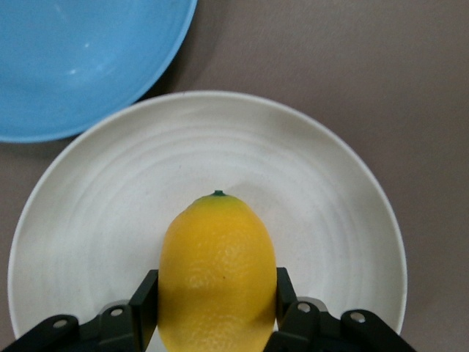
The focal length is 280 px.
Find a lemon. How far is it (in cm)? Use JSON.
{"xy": [217, 279], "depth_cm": 12.1}
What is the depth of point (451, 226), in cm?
18.8
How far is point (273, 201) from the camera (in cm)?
17.5
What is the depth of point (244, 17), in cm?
17.3
